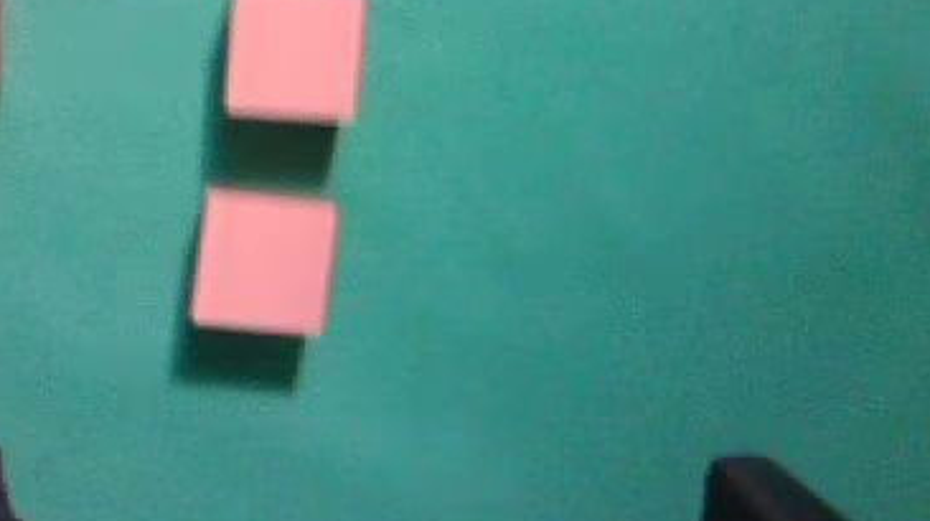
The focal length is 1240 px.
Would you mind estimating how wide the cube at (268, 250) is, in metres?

0.030 metres

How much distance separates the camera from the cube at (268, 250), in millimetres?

284 millimetres

